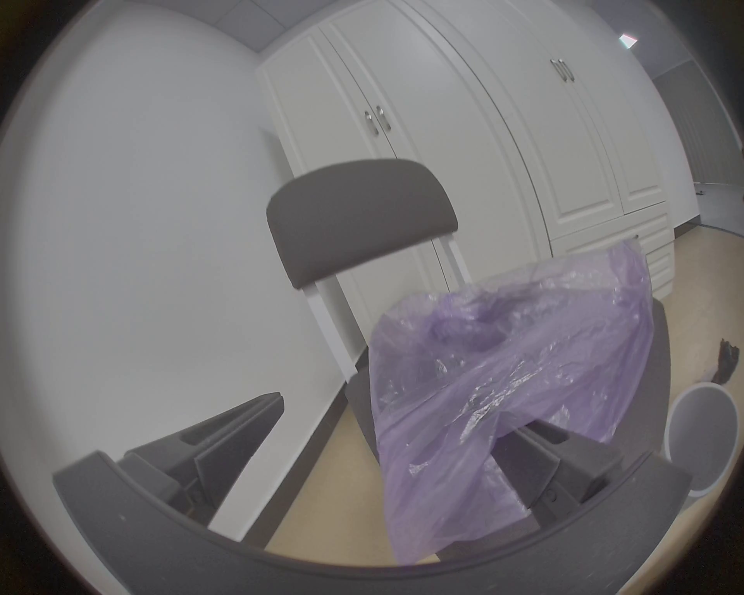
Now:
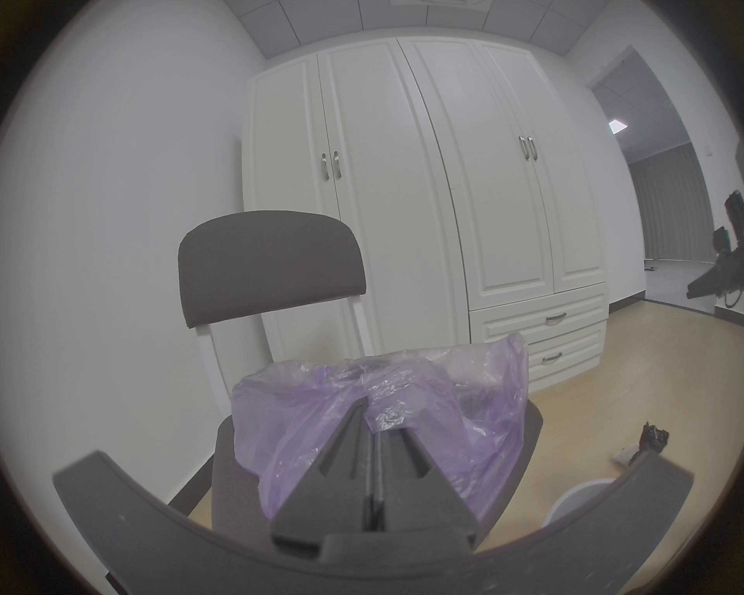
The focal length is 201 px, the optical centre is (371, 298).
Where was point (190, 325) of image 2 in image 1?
[297, 287]
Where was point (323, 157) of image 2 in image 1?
[367, 114]
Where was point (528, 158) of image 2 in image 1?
[566, 80]
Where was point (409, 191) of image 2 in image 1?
[464, 128]
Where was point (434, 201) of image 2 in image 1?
[492, 133]
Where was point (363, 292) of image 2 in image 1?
[455, 229]
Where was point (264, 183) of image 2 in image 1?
[312, 155]
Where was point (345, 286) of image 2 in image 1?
[439, 225]
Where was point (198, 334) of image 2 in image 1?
[306, 295]
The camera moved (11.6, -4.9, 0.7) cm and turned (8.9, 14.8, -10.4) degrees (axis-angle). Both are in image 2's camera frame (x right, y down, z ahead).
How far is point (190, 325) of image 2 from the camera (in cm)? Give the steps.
Same point in image 1: (297, 287)
Lens distortion: too large to triangulate
Depth ≈ 27.2 cm
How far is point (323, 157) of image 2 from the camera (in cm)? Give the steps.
Same point in image 1: (367, 114)
Lens distortion: too large to triangulate
Depth ≈ 64.3 cm
